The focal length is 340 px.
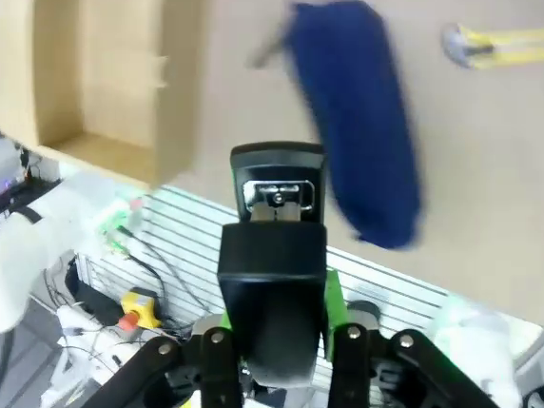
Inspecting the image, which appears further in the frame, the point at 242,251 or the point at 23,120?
the point at 23,120

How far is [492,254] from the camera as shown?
32.7 centimetres

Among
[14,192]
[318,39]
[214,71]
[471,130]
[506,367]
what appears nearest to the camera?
[318,39]

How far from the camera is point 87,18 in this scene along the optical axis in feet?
1.12

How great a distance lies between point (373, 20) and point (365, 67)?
38mm

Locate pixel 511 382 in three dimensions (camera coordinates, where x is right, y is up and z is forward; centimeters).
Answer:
(38.3, -28.4, 39.6)

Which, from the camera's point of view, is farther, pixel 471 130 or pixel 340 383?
pixel 471 130

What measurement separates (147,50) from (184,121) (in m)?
0.10

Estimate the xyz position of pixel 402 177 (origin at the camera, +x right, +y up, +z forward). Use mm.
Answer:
(101, 21, 250)

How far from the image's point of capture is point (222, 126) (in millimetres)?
359

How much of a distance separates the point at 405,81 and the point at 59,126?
0.41 m

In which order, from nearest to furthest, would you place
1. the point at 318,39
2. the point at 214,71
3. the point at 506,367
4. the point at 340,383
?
the point at 340,383 < the point at 318,39 < the point at 214,71 < the point at 506,367

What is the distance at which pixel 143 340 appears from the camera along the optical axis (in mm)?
738

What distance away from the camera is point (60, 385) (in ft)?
1.82

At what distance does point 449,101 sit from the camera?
278mm

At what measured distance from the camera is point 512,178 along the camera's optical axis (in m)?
0.29

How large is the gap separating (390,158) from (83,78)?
0.39 metres

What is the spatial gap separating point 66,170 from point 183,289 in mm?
369

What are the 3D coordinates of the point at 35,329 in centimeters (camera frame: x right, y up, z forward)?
(-228.6, -121.6, 259.0)

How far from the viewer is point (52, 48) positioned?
316 millimetres

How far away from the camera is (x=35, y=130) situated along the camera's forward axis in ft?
1.11

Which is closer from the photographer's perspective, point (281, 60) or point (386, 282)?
point (281, 60)

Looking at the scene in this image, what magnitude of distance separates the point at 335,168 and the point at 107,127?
29.7 centimetres
